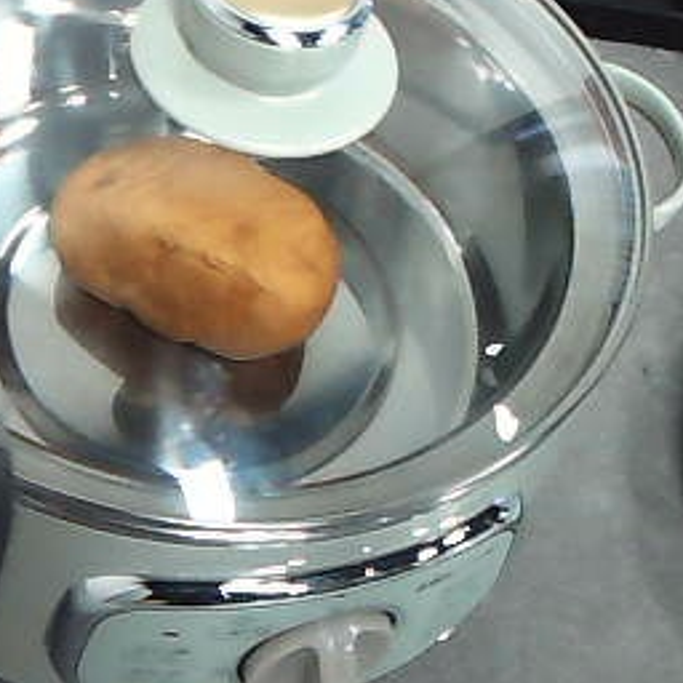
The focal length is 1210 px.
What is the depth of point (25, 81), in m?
0.387
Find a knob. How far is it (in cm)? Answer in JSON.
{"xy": [316, 662], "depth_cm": 29.8}
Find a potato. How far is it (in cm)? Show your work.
Location: (180, 230)
Opposite edges: (76, 171), (320, 314)
Size in the image = √((320 − 76)² + (314 − 171)²) = 283 px
Actual size ≈ 8.9 cm
Depth = focal length × actual size / size in the image = 1210 × 8.9 / 283 = 38.1 cm
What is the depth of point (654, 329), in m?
0.517
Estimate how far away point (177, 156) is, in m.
0.377
